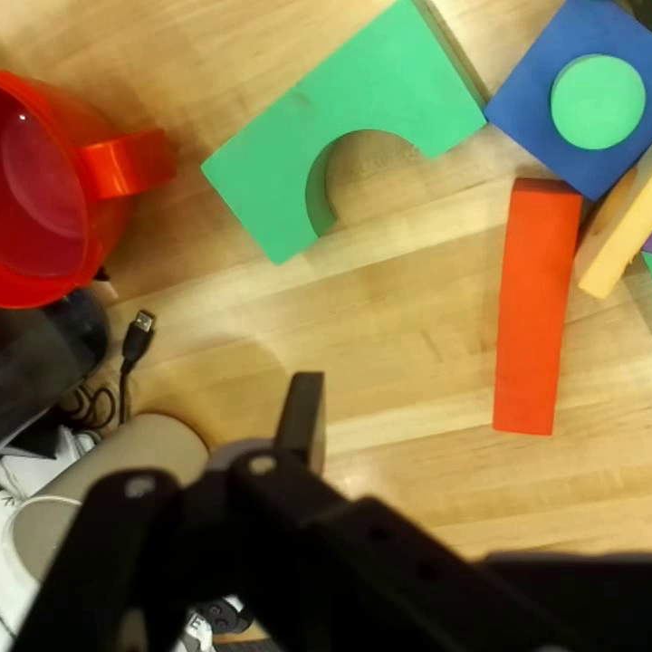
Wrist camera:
When the red block at (536, 309) is spotted after the green arch at (331, 104) during a straight side-to-side glance across the photo, toward which side, left or right, is the glance moving? Answer: Right
Turning the picture a quarter turn counterclockwise, is the green arch at (331, 104) then below or above the upright green cylinder at (598, 102)? Answer: Below
Pushing the blue block at (522, 104) from its right side in the image, would it travel toward the edge or the middle of the photo? Answer: The middle
